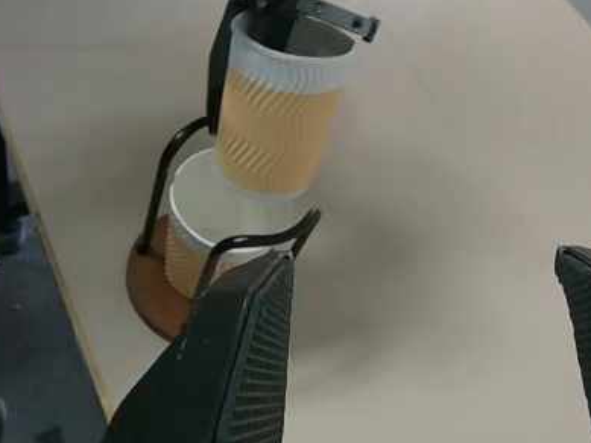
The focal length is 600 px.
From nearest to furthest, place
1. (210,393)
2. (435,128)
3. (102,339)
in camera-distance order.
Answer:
(210,393) → (102,339) → (435,128)

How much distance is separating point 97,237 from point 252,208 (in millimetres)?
124

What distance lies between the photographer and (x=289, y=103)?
29.6cm

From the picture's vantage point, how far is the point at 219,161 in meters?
0.349

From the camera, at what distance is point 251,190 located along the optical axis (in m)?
0.348

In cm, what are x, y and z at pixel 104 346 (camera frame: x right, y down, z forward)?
(-11.4, 7.6, 38.5)

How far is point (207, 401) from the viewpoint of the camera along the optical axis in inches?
2.62

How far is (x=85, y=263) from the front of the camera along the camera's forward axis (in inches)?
16.07

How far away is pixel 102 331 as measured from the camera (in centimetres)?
38.9

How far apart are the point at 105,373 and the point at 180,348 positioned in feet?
1.066

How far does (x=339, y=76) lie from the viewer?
296 mm

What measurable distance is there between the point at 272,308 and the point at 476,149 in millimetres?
546

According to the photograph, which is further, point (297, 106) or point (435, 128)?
point (435, 128)

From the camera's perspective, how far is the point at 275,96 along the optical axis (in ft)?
0.959

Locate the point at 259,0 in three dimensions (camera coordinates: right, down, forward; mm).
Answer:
(-17, -107, 291)

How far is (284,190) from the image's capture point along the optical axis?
34.8cm

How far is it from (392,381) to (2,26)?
40.6cm

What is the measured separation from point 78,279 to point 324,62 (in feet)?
0.728

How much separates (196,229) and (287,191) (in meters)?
0.056

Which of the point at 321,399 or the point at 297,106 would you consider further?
the point at 321,399

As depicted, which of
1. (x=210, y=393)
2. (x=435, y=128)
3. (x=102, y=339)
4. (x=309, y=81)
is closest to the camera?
(x=210, y=393)

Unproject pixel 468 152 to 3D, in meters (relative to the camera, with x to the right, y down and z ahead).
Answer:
(0.173, -0.068, 0.587)

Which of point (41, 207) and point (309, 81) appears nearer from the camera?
point (309, 81)
